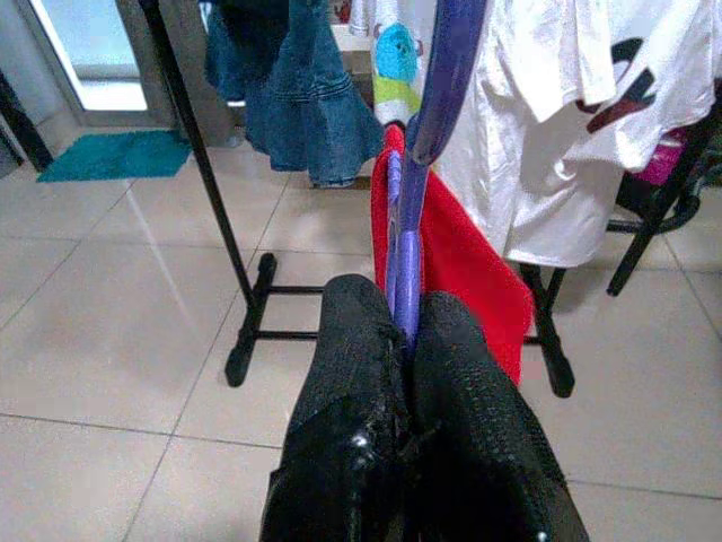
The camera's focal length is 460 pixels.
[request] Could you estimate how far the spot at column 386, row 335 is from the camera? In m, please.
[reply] Approximately 0.071 metres
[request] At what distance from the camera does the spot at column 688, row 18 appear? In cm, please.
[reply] Approximately 48.7 centimetres
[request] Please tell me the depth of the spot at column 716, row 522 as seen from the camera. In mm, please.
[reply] Approximately 699 millimetres
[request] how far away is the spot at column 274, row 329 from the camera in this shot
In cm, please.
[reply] Approximately 101.1 centimetres
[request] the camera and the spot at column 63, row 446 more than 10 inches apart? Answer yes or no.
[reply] Yes
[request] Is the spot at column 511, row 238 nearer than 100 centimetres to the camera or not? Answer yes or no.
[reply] Yes
